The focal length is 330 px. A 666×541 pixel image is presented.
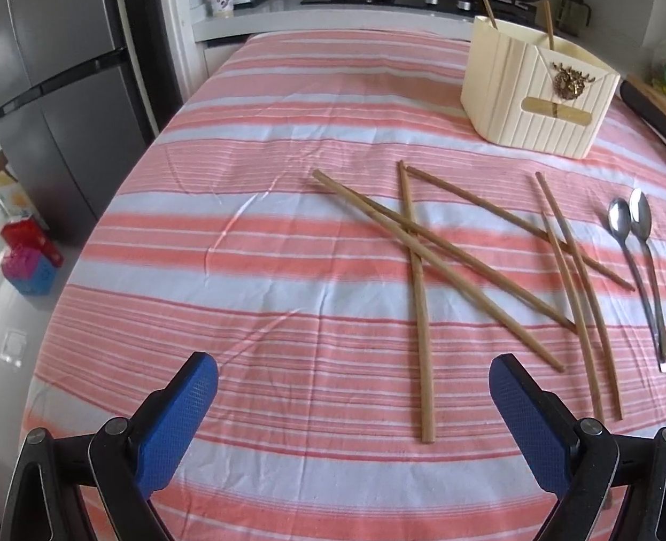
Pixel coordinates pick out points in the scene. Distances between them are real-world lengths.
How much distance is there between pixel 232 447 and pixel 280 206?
18.0cm

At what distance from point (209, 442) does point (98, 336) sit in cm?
11.5

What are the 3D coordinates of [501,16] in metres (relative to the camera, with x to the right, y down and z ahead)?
(0.467, -0.723, 0.640)

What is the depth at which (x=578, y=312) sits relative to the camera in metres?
0.185

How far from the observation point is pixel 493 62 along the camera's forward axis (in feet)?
0.856

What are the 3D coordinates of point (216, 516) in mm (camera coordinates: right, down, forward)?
(-62, 127, 128)

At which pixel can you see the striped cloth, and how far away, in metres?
(258, 251), 0.232 metres

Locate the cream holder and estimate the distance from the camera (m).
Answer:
(536, 96), 0.258 m

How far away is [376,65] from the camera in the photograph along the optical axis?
0.445m

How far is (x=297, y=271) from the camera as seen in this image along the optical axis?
0.724ft

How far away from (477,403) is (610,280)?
0.172 m

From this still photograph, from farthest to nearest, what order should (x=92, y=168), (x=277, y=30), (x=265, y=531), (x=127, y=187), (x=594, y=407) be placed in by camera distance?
1. (x=92, y=168)
2. (x=277, y=30)
3. (x=127, y=187)
4. (x=594, y=407)
5. (x=265, y=531)

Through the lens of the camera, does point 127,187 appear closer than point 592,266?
No

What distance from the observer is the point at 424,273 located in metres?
0.217

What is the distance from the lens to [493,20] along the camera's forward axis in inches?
11.10

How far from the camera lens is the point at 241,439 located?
15.5cm

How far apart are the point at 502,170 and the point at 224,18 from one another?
71.6 centimetres

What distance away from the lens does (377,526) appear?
0.125 m

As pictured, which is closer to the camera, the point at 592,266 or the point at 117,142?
the point at 592,266
